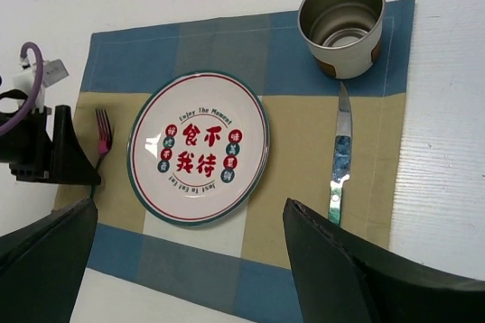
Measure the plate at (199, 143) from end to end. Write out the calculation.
Real size ≈ 19.7 cm
Edge pixels: (198, 72), (198, 224)
Size in pixels = 224 - 72 = 152 px
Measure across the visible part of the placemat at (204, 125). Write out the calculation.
Real size ≈ 37.4 cm
Edge pixels: (188, 300), (214, 19)
Size in pixels = √((214 - 188)² + (300 - 19)²) = 282 px
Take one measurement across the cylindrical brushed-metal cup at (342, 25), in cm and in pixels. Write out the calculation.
Real size ≈ 7.8 cm
Edge pixels: (298, 21), (382, 30)
Size in pixels = √((382 - 298)² + (30 - 21)²) = 84 px
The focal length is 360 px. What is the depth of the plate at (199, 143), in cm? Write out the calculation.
Distance = focal length · real size / size in pixels = 360 · 19.7 / 152 = 46.7 cm
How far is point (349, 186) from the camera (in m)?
0.370
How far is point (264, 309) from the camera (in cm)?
38.3
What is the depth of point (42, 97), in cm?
43.4
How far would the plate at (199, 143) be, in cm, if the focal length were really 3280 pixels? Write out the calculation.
Distance = focal length · real size / size in pixels = 3280 · 19.7 / 152 = 425.1 cm
